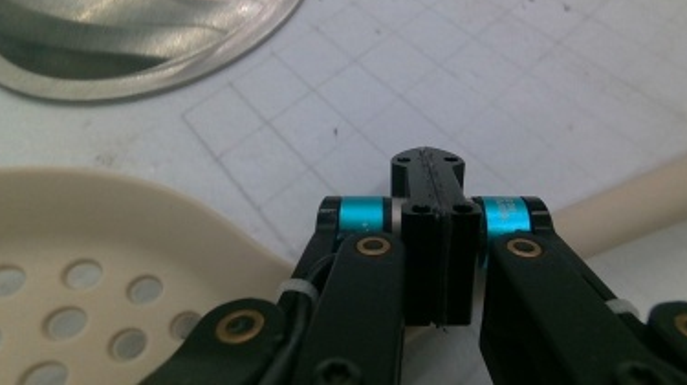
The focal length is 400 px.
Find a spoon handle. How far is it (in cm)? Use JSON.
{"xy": [656, 193], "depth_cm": 11.2}
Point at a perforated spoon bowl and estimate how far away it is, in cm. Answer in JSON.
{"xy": [107, 248], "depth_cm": 9.7}
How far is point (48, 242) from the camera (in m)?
0.096
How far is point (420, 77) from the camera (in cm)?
14.1
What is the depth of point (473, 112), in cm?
13.3
